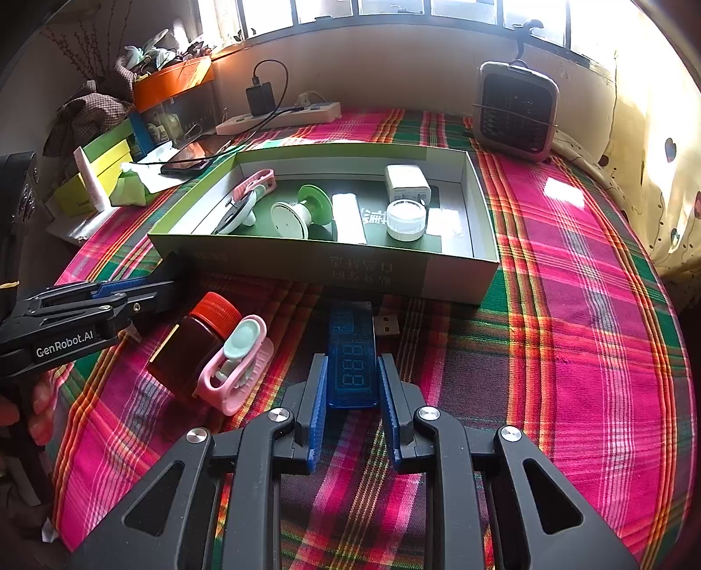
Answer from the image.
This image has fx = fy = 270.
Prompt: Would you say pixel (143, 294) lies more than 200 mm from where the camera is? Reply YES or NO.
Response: NO.

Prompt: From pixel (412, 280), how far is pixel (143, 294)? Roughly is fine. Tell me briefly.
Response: Looks like 162 mm.

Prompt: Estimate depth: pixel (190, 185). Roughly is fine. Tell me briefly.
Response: Somewhere near 305 mm.

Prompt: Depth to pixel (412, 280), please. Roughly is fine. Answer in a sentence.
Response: I'd estimate 144 mm.

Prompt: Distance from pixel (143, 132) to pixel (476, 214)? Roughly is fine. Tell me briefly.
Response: ~731 mm

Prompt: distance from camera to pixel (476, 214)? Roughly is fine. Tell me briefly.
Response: 175 mm.

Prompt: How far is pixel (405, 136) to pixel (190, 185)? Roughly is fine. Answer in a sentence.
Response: My estimate is 308 mm.

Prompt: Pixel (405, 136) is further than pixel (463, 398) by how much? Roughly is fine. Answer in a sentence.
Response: My estimate is 229 mm.

